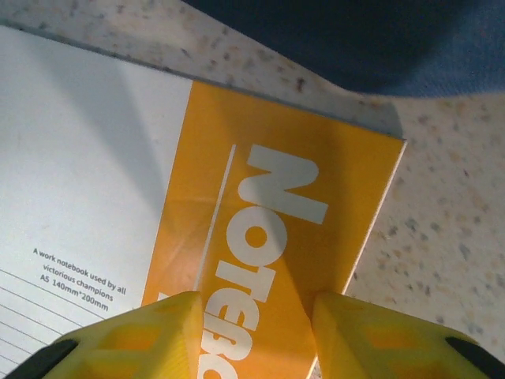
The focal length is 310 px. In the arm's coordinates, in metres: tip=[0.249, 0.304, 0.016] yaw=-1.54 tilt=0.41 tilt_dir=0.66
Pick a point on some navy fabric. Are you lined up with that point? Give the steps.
Navy fabric: at (400, 47)
Going straight down, the gripper lands at: (260, 302)
Error right in the image ≈ 0.036 m
Error up in the image ≈ 0.071 m
Image right, in the arm's axes = (cos(yaw), sin(yaw)) = (cos(-1.54), sin(-1.54)) = (0.031, -1.000)
Image up, in the arm's axes = (-sin(yaw), cos(yaw)) = (1.000, 0.031)
Move = error right × image right + error up × image up = 0.036 × (0.031, -1.000) + 0.071 × (1.000, 0.031) = (0.072, -0.034) m
New position = tip + move = (0.249, 0.304) + (0.072, -0.034) = (0.321, 0.270) m
Length of the move = √(0.072² + (-0.034)²) = 0.080 m
Lined up (within 0.02 m)? 0.080 ≥ 0.02, so no
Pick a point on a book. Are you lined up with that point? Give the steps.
Book: at (153, 185)
Going straight down, the gripper lands at: (260, 302)
Error right in the image ≈ -0.035 m
Error up in the image ≈ 0.036 m
Image right, in the arm's axes = (cos(yaw), sin(yaw)) = (cos(-1.54), sin(-1.54)) = (0.031, -1.000)
Image up, in the arm's axes = (-sin(yaw), cos(yaw)) = (1.000, 0.031)
Move = error right × image right + error up × image up = -0.035 × (0.031, -1.000) + 0.036 × (1.000, 0.031) = (0.035, 0.036) m
New position = tip + move = (0.249, 0.304) + (0.035, 0.036) = (0.284, 0.340) m
Length of the move = √(0.035² + 0.036²) = 0.050 m
Lined up (within 0.02 m)? 0.050 ≥ 0.02, so no
